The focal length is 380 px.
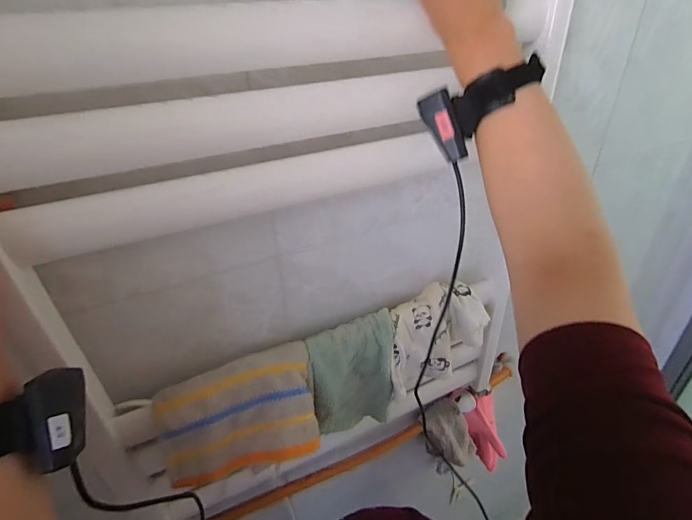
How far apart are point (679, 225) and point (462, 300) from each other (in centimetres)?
90.5

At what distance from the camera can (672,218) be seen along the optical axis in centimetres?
105.9

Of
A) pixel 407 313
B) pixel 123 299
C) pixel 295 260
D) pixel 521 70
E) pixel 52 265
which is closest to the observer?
pixel 521 70

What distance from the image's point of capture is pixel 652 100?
64.6 cm

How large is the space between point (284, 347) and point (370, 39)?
0.374 metres

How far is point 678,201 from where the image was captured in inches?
41.02

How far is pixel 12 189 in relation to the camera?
310 millimetres

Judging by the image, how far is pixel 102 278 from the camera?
1.323 ft

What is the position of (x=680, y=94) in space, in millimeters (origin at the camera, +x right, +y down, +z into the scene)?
(586, -289, 666)

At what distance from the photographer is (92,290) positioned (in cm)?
40.3

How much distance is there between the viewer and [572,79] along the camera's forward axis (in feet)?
1.861

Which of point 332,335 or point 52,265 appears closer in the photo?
point 52,265

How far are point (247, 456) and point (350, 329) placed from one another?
0.202m

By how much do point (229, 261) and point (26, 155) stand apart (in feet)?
0.709

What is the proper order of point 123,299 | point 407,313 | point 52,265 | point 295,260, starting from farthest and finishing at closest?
point 407,313 → point 295,260 → point 123,299 → point 52,265

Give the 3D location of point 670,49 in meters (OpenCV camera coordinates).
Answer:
(0.501, -0.324, 0.588)

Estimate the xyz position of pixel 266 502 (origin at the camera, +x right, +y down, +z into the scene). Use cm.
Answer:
(-13.6, 41.2, 64.7)

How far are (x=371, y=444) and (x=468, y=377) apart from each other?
0.741ft

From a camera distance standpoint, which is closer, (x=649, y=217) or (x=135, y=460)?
(x=135, y=460)

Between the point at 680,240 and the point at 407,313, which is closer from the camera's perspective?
the point at 407,313

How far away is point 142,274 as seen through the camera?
0.426 meters

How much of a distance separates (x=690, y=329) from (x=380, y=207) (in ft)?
3.780

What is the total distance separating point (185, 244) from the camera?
1.438ft
